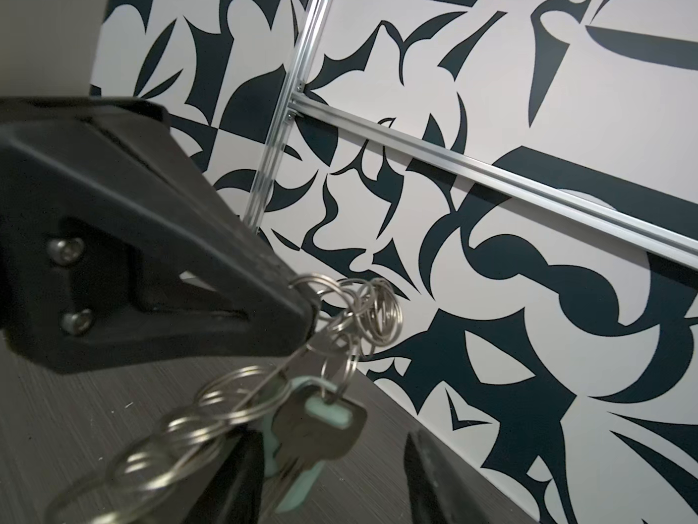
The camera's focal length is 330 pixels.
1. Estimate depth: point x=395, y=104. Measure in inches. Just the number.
25.1
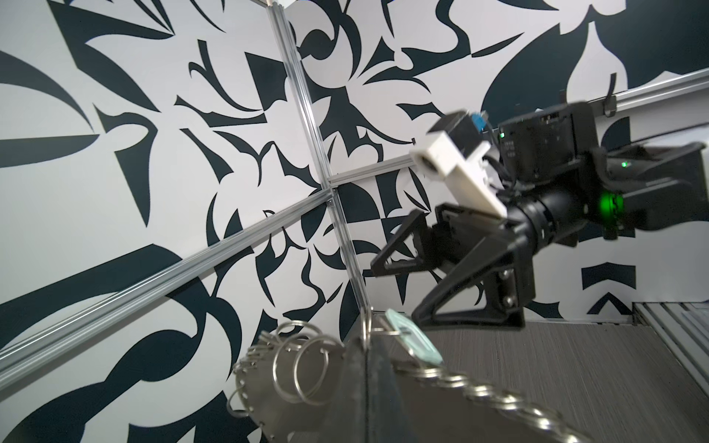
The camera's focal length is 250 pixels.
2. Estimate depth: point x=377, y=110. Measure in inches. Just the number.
27.5
